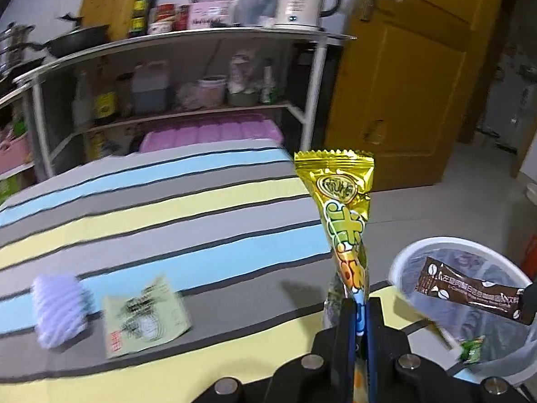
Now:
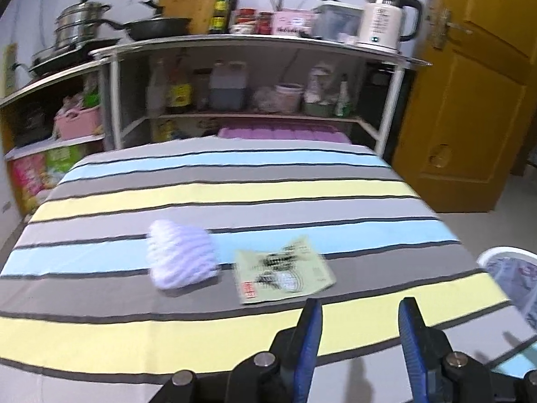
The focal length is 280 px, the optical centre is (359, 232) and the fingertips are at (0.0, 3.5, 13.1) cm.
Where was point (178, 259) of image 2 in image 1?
[49, 320]
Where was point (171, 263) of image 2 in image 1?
[44, 324]
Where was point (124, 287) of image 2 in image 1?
[29, 345]
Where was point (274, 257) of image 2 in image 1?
[133, 302]
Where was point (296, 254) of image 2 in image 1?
[154, 296]
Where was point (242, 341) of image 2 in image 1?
[110, 398]
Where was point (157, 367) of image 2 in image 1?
out of view
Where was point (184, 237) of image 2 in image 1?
[49, 297]
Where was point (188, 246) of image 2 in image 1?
[53, 306]
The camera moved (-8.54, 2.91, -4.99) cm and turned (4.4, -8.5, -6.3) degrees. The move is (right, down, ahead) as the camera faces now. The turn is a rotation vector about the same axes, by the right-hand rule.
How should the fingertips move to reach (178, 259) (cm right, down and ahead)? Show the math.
Same point in image 1: (49, 320)
Lens distortion: too large to triangulate
Estimated depth ≈ 18.0 cm
Right of the camera ≈ -13.7 cm
Down from the camera ≈ 2.0 cm
From the fingertips = (right, down, depth) - fingertips = (-13.7, 2.0, 18.0) - (0.0, 3.5, 13.1) = (-13.7, -1.5, 4.9) cm
Would the fingertips close on that exact spot? no
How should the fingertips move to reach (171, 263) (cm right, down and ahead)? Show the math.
Same point in image 1: (44, 324)
Lens distortion: too large to triangulate
Estimated depth ≈ 17.4 cm
Right of the camera ≈ -14.0 cm
Down from the camera ≈ 2.3 cm
From the fingertips = (right, down, depth) - fingertips = (-14.0, 2.3, 17.4) - (0.0, 3.5, 13.1) = (-14.0, -1.2, 4.3) cm
Would the fingertips close on that exact spot? no
